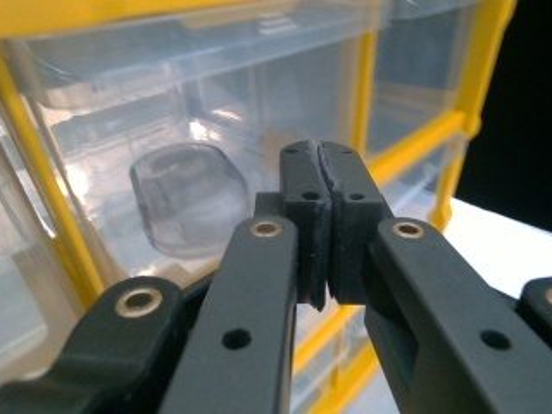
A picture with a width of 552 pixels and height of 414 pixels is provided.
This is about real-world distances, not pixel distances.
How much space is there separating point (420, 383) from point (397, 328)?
0.056ft

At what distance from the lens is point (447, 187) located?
0.280 metres

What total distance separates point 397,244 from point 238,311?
3.7cm

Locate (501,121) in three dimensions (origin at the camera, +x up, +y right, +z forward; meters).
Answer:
(0.146, 0.386, 0.624)

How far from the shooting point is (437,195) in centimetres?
28.2

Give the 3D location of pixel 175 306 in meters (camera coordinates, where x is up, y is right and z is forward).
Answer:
(-0.017, -0.017, 0.064)

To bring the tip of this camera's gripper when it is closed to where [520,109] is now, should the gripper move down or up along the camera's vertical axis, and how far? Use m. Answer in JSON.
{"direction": "up", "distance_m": 0.155}

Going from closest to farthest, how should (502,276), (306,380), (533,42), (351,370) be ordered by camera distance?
(306,380) < (351,370) < (502,276) < (533,42)

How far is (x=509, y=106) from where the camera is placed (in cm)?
60.8

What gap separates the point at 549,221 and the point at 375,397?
1.623ft

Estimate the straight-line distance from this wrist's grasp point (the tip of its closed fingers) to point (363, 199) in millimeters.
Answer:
21

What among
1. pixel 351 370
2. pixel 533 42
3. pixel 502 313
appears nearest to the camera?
pixel 502 313

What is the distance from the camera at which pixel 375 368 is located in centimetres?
31.3

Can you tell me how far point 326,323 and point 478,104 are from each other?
173 mm

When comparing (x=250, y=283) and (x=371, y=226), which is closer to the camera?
(x=250, y=283)

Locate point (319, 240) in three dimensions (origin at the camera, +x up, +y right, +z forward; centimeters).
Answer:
(-0.9, 1.1, 9.4)

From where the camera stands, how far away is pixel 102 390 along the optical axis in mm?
49

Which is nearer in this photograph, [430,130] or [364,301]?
[364,301]

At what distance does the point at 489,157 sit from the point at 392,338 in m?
0.681

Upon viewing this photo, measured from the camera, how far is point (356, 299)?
98 mm

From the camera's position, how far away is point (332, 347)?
234mm

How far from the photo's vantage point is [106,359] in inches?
2.12

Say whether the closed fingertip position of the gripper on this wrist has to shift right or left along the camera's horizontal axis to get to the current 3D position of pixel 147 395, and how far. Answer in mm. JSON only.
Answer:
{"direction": "left", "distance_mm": 27}

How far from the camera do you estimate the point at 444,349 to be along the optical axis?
5.6 cm

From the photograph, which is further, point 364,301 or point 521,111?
point 521,111

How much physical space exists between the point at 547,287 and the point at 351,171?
5.5cm

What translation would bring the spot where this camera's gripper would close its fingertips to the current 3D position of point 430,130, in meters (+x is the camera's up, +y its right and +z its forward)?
(0.043, 0.087, 0.120)
